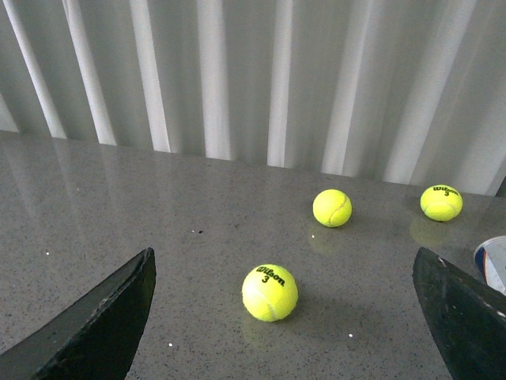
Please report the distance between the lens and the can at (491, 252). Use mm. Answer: about 403 millimetres
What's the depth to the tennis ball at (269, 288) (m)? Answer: about 0.360 metres
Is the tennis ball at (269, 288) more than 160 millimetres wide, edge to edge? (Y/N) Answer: N
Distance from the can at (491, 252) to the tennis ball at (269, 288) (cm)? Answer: about 29.3 centimetres
